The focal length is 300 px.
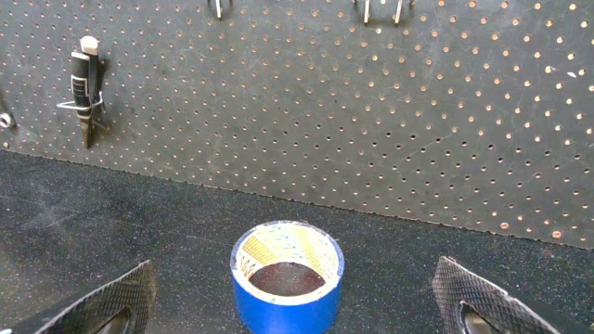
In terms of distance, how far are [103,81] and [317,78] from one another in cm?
28.4

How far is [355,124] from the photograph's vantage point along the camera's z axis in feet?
1.10

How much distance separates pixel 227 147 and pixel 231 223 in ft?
0.32

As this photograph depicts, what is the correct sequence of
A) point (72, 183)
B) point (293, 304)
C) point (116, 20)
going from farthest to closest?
point (72, 183), point (116, 20), point (293, 304)

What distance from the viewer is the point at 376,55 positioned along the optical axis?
0.995 ft

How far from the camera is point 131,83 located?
386mm

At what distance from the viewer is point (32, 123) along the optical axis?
1.500 ft

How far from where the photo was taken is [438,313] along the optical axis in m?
0.26

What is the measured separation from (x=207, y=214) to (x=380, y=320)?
0.23 metres

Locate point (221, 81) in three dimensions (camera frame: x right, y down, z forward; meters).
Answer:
(-0.086, -0.104, 0.354)

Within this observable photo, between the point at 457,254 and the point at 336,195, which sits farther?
the point at 336,195

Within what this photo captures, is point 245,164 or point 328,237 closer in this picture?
point 328,237

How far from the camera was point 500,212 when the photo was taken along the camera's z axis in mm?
334

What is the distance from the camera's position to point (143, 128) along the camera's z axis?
409mm

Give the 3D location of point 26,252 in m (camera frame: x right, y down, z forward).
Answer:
(-0.274, 0.085, 0.308)

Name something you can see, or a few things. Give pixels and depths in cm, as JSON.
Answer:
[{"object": "tape roll", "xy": [285, 301], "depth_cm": 20.3}]

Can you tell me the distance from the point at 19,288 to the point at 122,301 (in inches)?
11.48

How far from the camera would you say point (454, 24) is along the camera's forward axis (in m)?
0.28
